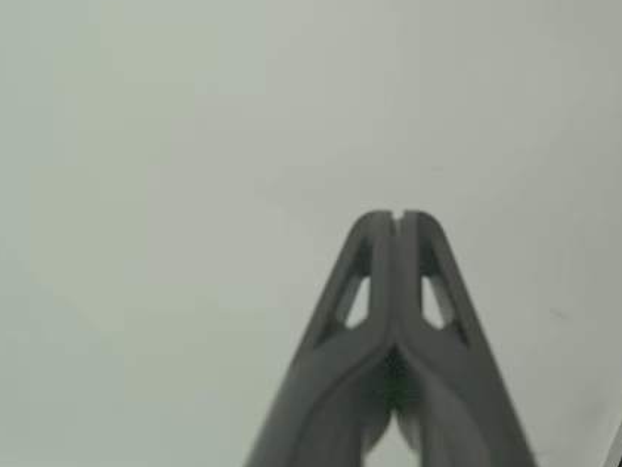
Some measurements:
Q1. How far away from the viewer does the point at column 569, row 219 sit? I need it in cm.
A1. 79

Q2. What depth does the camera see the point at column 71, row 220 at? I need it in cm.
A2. 82

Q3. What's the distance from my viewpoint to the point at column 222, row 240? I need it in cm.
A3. 83

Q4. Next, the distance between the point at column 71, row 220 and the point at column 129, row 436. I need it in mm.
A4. 356

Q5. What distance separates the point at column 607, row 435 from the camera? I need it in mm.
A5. 1004

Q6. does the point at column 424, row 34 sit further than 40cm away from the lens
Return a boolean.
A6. True

